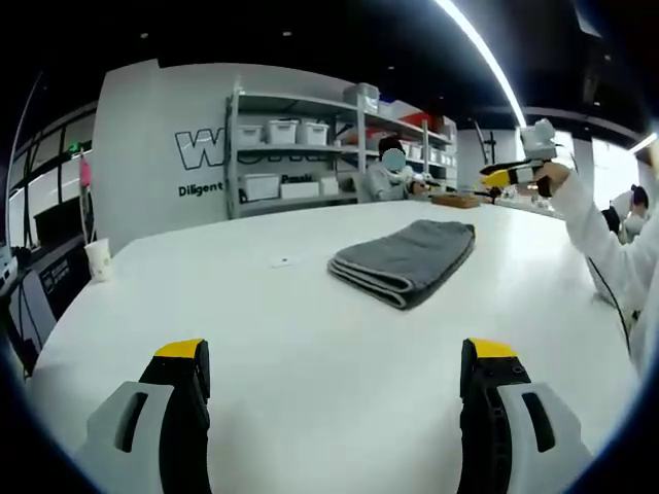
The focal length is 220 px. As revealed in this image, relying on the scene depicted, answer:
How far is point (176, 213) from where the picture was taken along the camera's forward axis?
1963 millimetres

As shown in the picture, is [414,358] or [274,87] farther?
[274,87]

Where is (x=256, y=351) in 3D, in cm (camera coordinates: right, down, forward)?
(-7.2, 9.8, 17.8)

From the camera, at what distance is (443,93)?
3.03m

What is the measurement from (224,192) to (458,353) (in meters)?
2.61

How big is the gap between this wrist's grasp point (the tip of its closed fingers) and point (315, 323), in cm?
10.5

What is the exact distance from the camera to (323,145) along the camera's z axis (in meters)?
2.20

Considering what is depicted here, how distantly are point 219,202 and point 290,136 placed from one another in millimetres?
1108

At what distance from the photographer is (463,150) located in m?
4.90

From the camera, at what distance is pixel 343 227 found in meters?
0.67

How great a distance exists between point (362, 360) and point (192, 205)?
2557 mm

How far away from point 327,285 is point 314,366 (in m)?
0.15

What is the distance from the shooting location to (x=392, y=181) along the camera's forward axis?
1.75 meters

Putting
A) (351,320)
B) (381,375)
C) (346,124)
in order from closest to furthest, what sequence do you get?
(381,375), (351,320), (346,124)

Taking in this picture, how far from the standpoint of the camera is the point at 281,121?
181.1 cm

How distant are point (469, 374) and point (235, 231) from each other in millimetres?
728

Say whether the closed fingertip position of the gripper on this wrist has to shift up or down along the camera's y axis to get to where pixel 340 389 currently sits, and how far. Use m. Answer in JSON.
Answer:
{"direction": "down", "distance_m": 0.057}

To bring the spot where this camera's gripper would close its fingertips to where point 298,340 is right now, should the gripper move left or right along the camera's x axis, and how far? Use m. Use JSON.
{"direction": "left", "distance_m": 0.032}

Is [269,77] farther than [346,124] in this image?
No

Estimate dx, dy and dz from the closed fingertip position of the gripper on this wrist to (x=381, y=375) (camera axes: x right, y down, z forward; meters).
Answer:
(0.041, 0.053, 0.027)

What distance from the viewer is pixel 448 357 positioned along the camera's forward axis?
0.520 ft

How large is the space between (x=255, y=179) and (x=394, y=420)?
7.467 feet

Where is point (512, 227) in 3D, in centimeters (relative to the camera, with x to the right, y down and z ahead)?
(72.0, -7.5, 66.4)

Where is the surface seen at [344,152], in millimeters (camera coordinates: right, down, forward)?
(140, -1274, 2780)

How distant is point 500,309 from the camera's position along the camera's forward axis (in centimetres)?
21.1

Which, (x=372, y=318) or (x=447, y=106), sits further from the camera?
(x=447, y=106)

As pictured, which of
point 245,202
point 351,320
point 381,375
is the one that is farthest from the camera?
point 245,202
